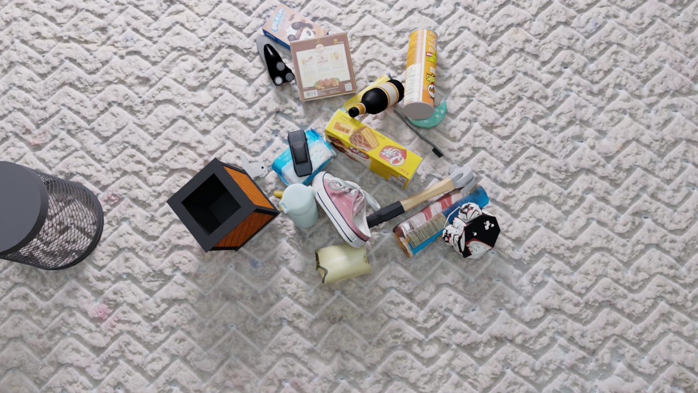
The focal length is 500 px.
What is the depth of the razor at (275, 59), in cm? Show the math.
Edges: (259, 36), (290, 82)
True size across the view ≈ 14.0 cm
Size in the image = √((290 - 259)² + (82 - 36)²) = 55 px
Depth = focal length × true size / size in the image = 500 × 14.0 / 55 = 127.3 cm
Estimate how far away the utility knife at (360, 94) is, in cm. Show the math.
Edges: (341, 109), (389, 74)
True size across the view ≈ 15.0 cm
Size in the image = √((389 - 341)² + (109 - 74)²) = 59 px
Depth = focal length × true size / size in the image = 500 × 15.0 / 59 = 127.1 cm
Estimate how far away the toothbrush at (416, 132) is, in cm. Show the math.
Edges: (395, 109), (442, 156)
True size across the view ≈ 16.4 cm
Size in the image = √((442 - 395)² + (156 - 109)²) = 66 px
Depth = focal length × true size / size in the image = 500 × 16.4 / 66 = 124.2 cm
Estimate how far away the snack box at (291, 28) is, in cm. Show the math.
Edges: (279, 3), (327, 34)
True size across the view ≈ 14.7 cm
Size in the image = √((327 - 279)² + (34 - 3)²) = 57 px
Depth = focal length × true size / size in the image = 500 × 14.7 / 57 = 128.9 cm
